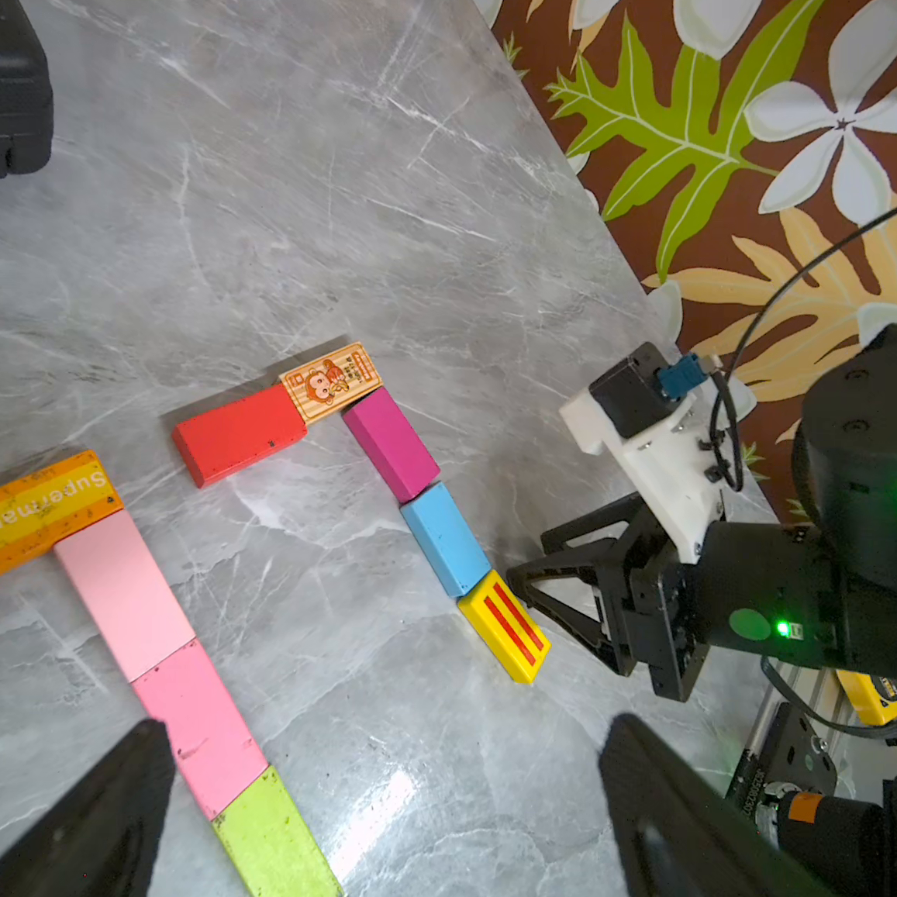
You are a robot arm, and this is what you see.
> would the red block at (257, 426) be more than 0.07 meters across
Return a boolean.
False
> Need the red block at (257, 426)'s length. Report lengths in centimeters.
6
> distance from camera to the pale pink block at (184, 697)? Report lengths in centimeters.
21
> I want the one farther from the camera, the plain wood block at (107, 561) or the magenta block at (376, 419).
magenta block
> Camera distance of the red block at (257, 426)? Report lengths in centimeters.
26
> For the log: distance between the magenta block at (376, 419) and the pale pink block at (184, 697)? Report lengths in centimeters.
16
